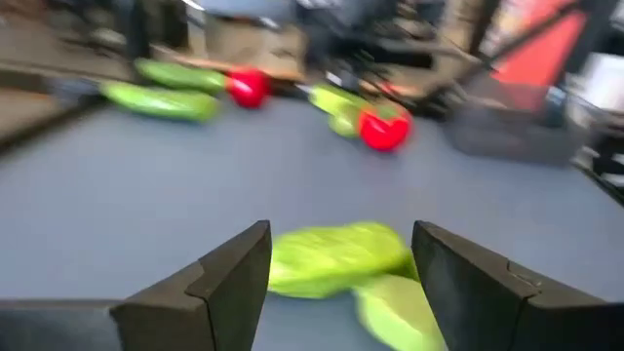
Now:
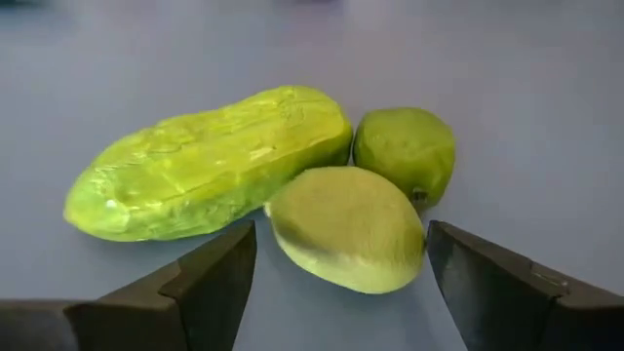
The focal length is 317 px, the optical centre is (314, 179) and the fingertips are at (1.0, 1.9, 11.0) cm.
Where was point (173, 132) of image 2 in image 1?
[314, 237]
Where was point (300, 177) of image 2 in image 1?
[386, 279]
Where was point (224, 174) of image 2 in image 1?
[339, 266]
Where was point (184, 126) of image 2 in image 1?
[320, 235]
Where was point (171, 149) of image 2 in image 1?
[313, 247]
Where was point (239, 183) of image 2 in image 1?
[345, 273]
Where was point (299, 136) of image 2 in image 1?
[380, 253]
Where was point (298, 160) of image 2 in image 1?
[377, 266]
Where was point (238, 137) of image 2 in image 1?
[348, 247]
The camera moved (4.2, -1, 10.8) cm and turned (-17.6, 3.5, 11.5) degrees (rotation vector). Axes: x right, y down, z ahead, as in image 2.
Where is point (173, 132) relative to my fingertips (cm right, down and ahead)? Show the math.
Same point in image 1: (314, 237)
Lens distortion: small
Corrected for the turn = (314, 237) rotated by (17.6, -3.5, -11.5) degrees = (296, 140)
Disparity in x = 296 - 173 = 123 px
Pixels from centre = 296 - 314 = -18 px
Depth = (focal length * move right - pixels from centre * move ahead) / disparity = (317 * 4.2 - (-18) * 10.8) / 123 = (1331.4 - (-194.4)) / 123 = 1525.8 / 123 = 12.4 cm
Right of the camera = (x - centre x) * depth / focal length = (173 - 314) * 12.4 / 317 = -5.5 cm
Down from the camera = (y - centre y) * depth / focal length = (132 - 179) * 12.4 / 317 = -1.8 cm
Offset = (right, down, depth) - fingertips = (-5.5, -1.8, 12.4) - (1.0, 1.9, 11.0) = (-6.5, -3.7, 1.4) cm
Between the fingers? no
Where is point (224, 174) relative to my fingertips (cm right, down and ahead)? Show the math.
Same point in image 1: (339, 266)
Lens distortion: small
Corrected for the turn = (339, 266) rotated by (17.6, -3.5, -11.5) degrees = (326, 162)
Disparity in x = 326 - 224 = 102 px
Pixels from centre = 326 - 314 = 12 px
Depth = (focal length * move right - pixels from centre * move ahead) / disparity = (317 * 4.2 - 12 * 10.8) / 102 = (1331.4 - 129.6) / 102 = 1201.8 / 102 = 11.8 cm
Right of the camera = (x - centre x) * depth / focal length = (224 - 314) * 11.8 / 317 = -3.4 cm
Down from the camera = (y - centre y) * depth / focal length = (174 - 179) * 11.8 / 317 = -0.2 cm
Offset = (right, down, depth) - fingertips = (-3.4, -0.2, 11.8) - (1.0, 1.9, 11.0) = (-4.4, -2.1, 0.8) cm
Between the fingers? maybe
